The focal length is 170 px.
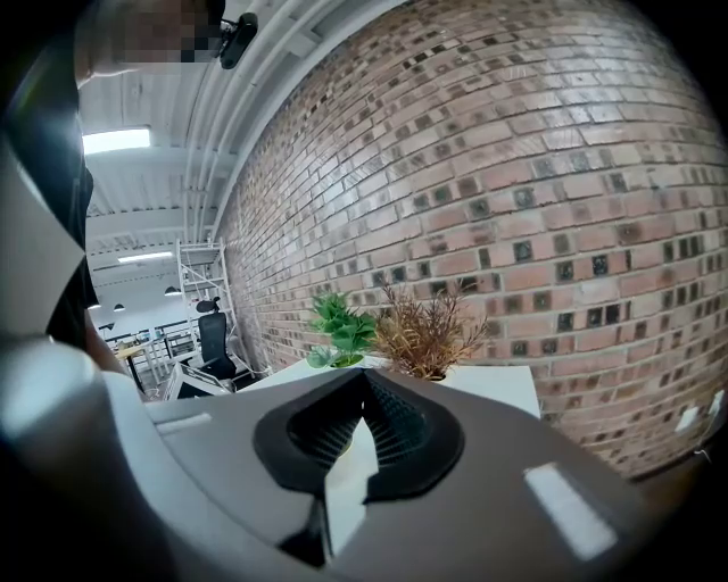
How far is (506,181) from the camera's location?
0.296 m

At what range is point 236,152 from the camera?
53.51 inches

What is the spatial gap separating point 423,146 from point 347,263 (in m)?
0.451

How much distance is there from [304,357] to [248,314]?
40.73 inches

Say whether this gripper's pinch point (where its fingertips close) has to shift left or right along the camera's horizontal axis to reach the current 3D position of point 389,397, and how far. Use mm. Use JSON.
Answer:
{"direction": "right", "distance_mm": 20}

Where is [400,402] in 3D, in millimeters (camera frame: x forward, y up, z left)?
(70, -54, -17)

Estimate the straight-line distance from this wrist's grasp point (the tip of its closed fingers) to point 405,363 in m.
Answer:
0.223

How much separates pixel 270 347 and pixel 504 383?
1.544m

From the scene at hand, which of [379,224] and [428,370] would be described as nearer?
[428,370]

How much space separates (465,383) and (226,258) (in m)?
2.644

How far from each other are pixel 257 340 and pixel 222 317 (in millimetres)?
416

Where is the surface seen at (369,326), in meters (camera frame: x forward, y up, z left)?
(0.435, -0.102, -0.012)

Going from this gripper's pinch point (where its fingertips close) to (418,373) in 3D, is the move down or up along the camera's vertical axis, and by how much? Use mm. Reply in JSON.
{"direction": "down", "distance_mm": 107}

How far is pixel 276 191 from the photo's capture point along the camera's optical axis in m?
0.879

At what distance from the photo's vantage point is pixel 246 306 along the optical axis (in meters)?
1.576

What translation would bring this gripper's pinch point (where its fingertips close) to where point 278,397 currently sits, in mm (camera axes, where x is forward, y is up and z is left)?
(-39, 2, 33)

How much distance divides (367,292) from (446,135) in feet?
1.746

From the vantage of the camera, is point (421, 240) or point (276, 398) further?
point (421, 240)

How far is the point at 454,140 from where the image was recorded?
1.116ft

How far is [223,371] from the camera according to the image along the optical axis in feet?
4.387

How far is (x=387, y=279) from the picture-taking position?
539 mm

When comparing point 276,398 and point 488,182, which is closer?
point 276,398

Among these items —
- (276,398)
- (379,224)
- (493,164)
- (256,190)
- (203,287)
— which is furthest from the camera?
(203,287)

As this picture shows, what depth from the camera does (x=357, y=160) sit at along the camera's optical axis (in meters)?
0.527

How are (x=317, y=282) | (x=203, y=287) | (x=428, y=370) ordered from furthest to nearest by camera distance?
1. (x=203, y=287)
2. (x=317, y=282)
3. (x=428, y=370)

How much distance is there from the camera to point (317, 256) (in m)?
0.727

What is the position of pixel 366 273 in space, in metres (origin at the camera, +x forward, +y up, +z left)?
(0.584, 0.046, -0.008)
